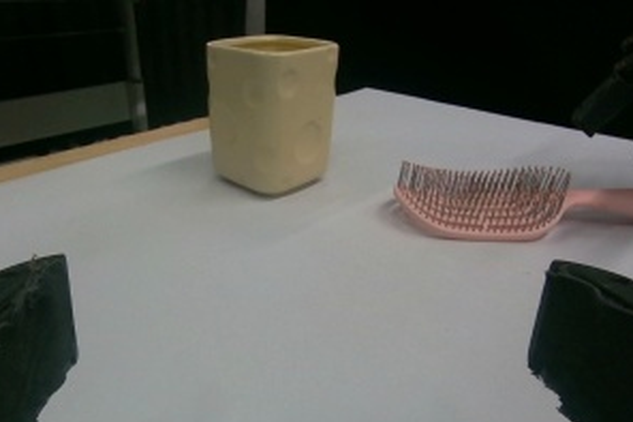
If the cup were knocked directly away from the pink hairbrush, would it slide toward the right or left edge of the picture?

left

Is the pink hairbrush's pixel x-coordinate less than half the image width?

no

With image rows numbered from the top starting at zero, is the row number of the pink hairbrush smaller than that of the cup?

no

